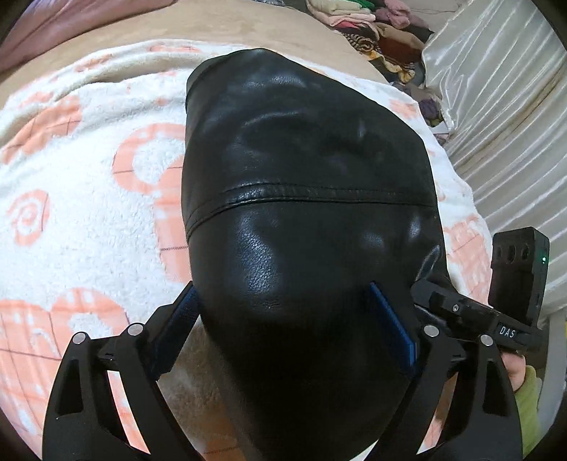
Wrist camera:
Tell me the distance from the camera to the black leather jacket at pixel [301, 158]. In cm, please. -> 10.4
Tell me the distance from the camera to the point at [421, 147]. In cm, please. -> 16.1
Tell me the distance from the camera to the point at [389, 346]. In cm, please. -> 7.4
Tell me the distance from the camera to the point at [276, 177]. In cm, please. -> 9.5
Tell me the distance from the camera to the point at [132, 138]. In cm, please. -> 17.2
